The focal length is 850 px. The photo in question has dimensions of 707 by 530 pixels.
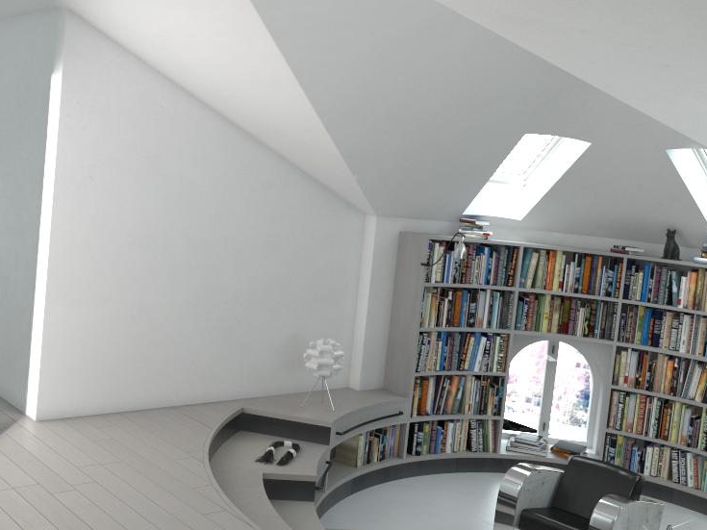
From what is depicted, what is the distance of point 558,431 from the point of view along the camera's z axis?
954 inches

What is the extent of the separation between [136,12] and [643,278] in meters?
4.70

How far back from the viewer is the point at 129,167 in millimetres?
5760

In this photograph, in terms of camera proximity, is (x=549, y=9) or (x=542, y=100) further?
(x=542, y=100)

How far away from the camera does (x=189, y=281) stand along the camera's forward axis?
617 cm

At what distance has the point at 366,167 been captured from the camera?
6.16m

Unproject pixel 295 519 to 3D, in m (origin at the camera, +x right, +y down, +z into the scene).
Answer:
(-0.35, 1.55, 5.24)

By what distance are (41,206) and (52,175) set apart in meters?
0.25

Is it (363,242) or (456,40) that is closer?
(456,40)

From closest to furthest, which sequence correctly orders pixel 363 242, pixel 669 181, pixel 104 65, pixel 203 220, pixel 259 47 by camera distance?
pixel 259 47, pixel 104 65, pixel 203 220, pixel 669 181, pixel 363 242

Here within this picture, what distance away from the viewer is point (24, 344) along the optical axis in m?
5.77

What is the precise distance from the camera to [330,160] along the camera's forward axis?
6085 mm

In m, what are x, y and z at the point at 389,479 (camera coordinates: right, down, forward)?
(0.30, 1.77, 7.07)

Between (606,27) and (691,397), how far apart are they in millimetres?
4876

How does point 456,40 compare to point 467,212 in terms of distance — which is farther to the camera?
point 467,212

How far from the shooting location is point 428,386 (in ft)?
23.9

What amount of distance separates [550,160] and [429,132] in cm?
165

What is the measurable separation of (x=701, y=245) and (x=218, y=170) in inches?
164

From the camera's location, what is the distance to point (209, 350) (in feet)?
20.8

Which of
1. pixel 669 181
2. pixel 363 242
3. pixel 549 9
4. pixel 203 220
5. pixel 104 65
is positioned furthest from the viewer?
pixel 363 242

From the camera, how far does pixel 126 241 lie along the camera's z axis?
582cm

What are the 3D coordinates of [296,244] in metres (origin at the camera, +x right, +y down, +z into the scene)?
(-0.44, -0.16, 6.73)

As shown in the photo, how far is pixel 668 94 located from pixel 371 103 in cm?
235
